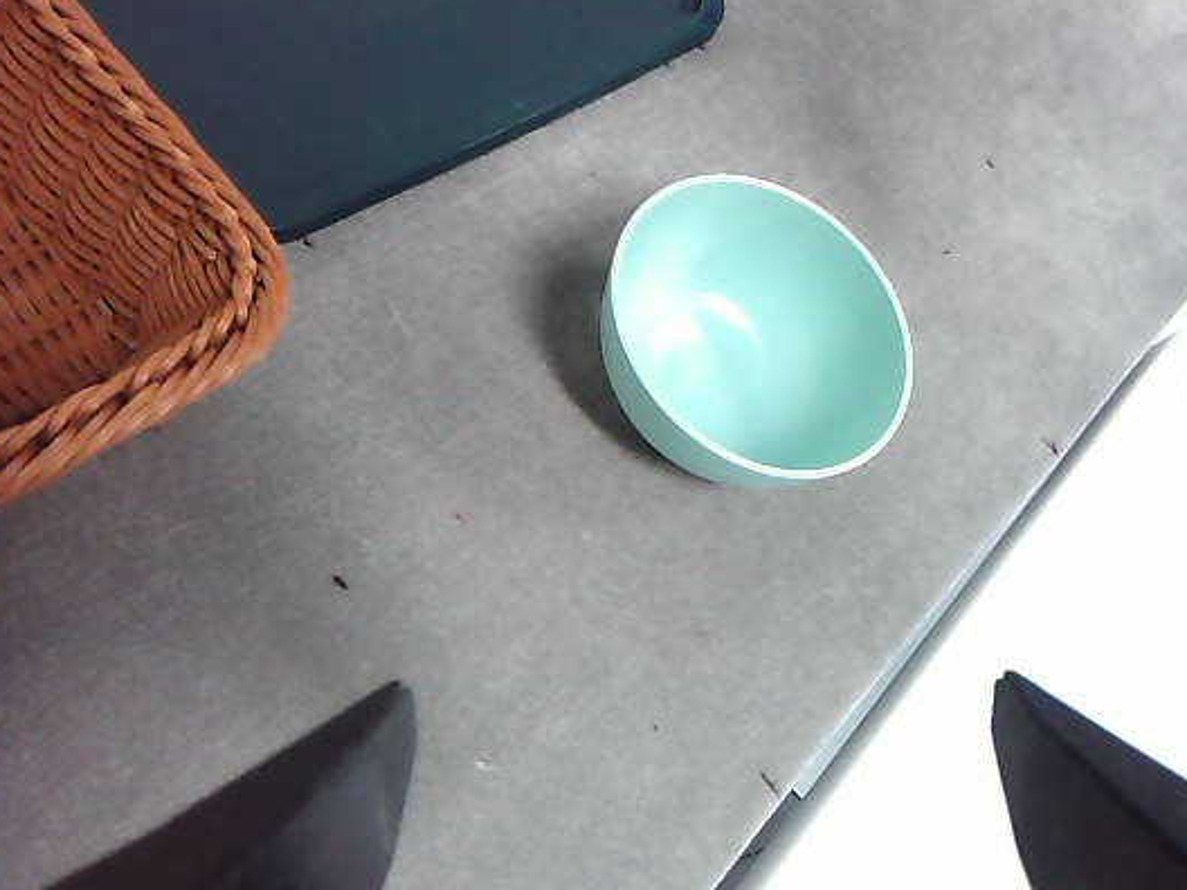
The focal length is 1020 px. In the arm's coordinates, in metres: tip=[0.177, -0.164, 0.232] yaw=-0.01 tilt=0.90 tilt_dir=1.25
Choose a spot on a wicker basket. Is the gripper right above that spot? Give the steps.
Wicker basket: pixel (129, 279)
Where the gripper would land: (446, 881)
Offset right in the picture ≈ -0.117 m
Offset up in the picture ≈ 0.157 m
Picture right, in the arm's axes = (cos(yaw), sin(yaw)) = (cos(-0.01), sin(-0.01)) = (1.000, -0.010)
Picture up, in the arm's axes = (-sin(yaw), cos(yaw)) = (0.010, 1.000)
Move = offset right × picture right + offset up × picture up = -0.117 × (1.000, -0.010) + 0.157 × (0.010, 1.000) = (-0.115, 0.158) m
New position = tip + move = (0.177, -0.164) + (-0.115, 0.158) = (0.062, -0.006) m
Length of the move = √((-0.115)² + 0.158²) = 0.195 m
Lined up (within 0.02 m)? 0.195 ≥ 0.02, so no
